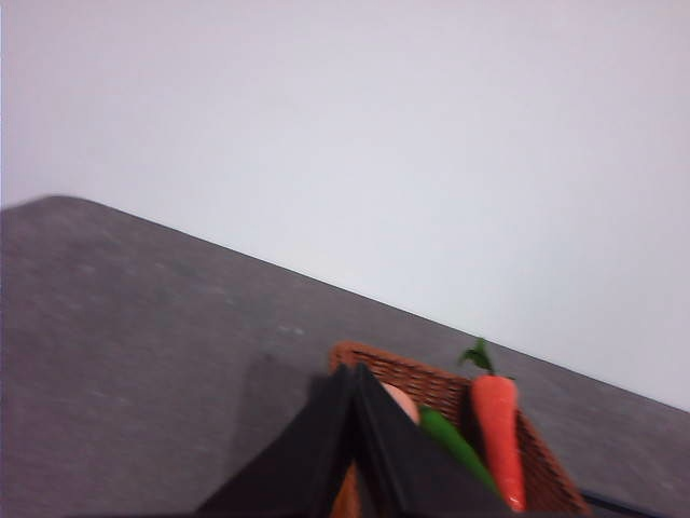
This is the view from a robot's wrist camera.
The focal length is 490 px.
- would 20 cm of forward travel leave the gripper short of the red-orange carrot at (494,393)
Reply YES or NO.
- YES
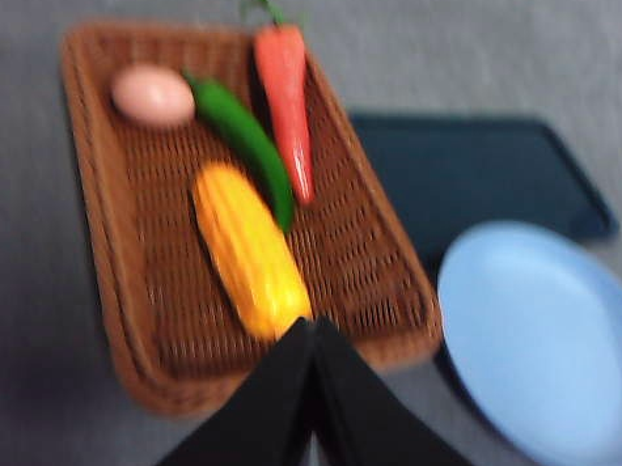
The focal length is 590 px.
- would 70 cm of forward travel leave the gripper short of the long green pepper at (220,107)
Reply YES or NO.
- NO
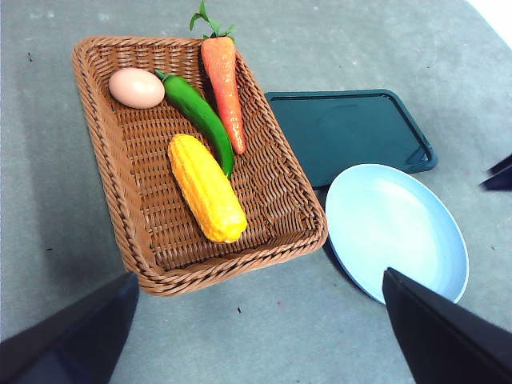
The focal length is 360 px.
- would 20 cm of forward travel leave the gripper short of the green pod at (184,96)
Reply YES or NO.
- YES
